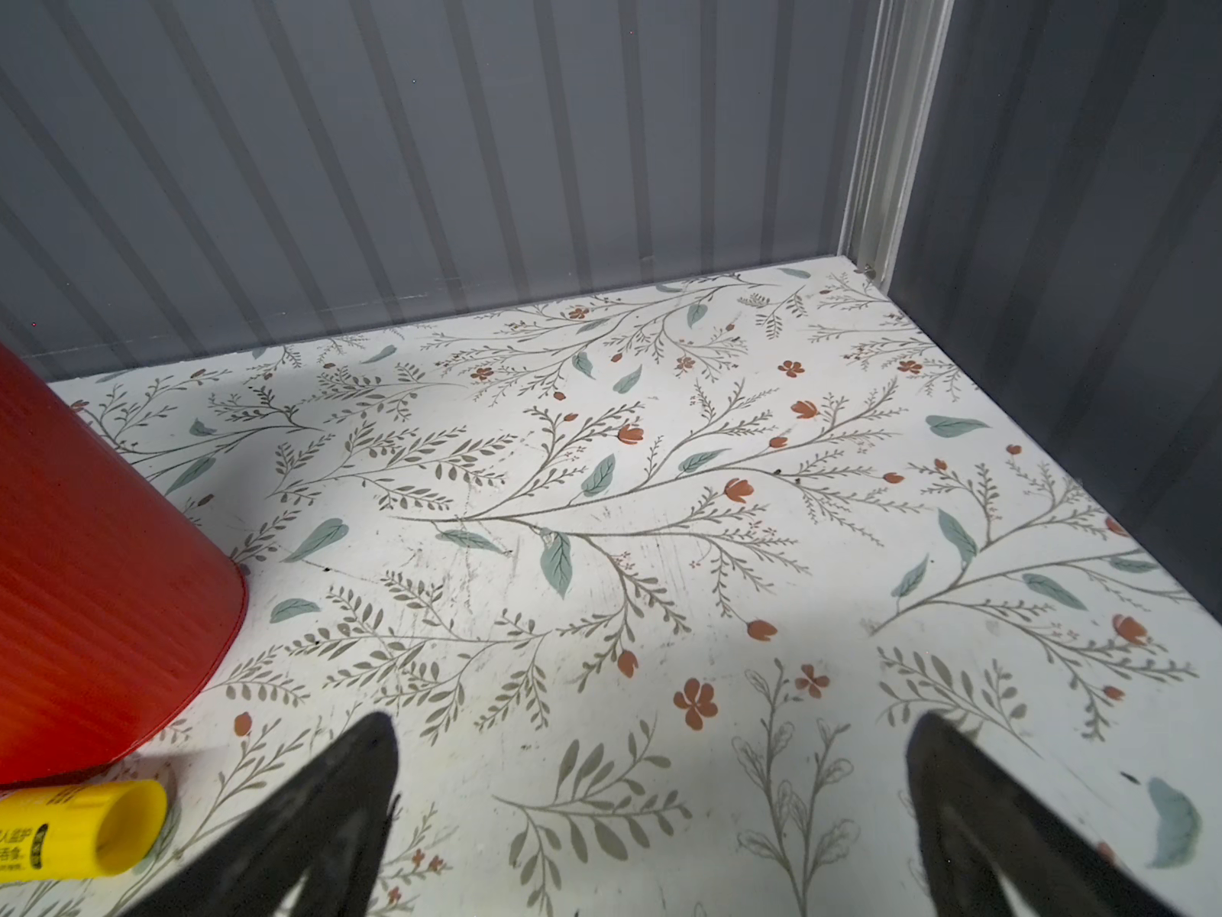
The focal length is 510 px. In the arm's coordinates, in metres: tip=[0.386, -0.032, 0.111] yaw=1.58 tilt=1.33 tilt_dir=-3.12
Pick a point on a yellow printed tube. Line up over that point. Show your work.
Yellow printed tube: pixel (50, 834)
Going straight down, the gripper lands at: (668, 883)
Error right in the image ≈ -0.192 m
Error up in the image ≈ 0.011 m
Image right, in the arm's axes = (cos(yaw), sin(yaw)) = (cos(1.58), sin(1.58)) = (-0.009, 1.000)
Image up, in the arm's axes = (-sin(yaw), cos(yaw)) = (-1.000, -0.009)
Move = error right × image right + error up × image up = -0.192 × (-0.009, 1.000) + 0.011 × (-1.000, -0.009) = (-0.009, -0.192) m
Goal = tip + move = (0.386, -0.032) + (-0.009, -0.192) = (0.377, -0.224) m
Length of the move = √((-0.009)² + (-0.192)²) = 0.192 m
Lined up already (within 0.02 m)? 0.192 ≥ 0.02, so no
